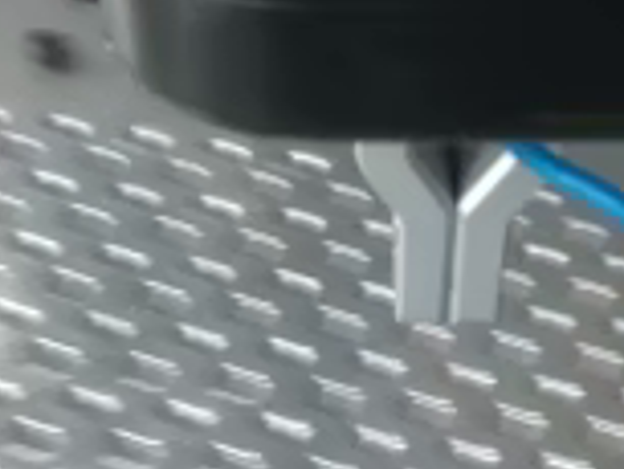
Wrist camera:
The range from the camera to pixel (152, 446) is 26 centimetres.
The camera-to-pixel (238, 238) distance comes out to 30 centimetres.
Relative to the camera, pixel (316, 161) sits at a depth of 32 centimetres.
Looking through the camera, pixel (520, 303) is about 29 centimetres away.
